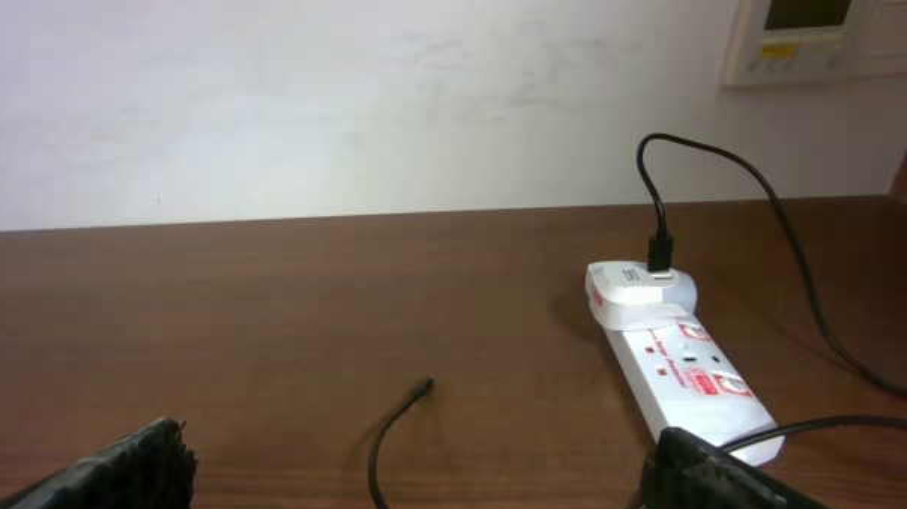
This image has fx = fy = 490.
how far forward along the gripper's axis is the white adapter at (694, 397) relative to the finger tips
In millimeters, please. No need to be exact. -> 165mm from the fingertips.
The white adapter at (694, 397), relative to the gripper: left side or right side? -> Confirmed: right.
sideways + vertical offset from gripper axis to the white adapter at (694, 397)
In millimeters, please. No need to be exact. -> Move 164mm right and 122mm down.
